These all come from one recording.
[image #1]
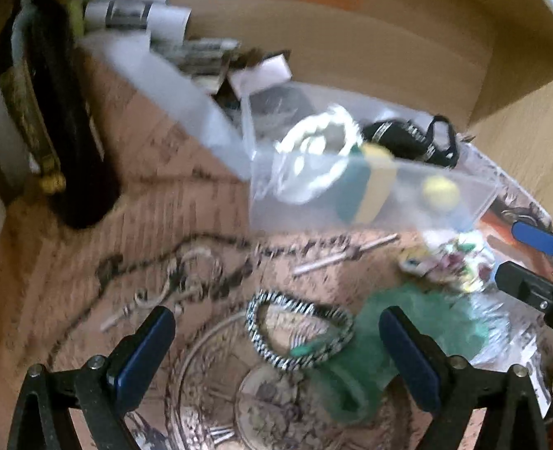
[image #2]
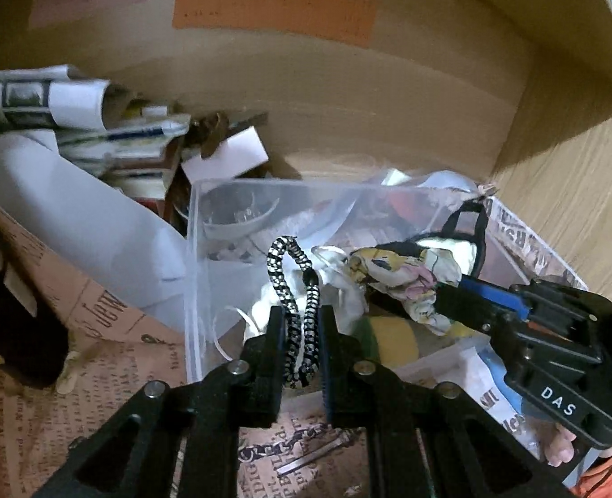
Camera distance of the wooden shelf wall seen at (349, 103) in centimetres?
28.3
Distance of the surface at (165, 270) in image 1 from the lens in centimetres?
15.8
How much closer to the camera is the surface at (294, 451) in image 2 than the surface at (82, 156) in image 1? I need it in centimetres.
2.2
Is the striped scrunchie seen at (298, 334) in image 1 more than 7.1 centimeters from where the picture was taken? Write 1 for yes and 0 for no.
1
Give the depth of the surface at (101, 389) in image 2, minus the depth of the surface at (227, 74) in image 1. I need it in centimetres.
-12.8
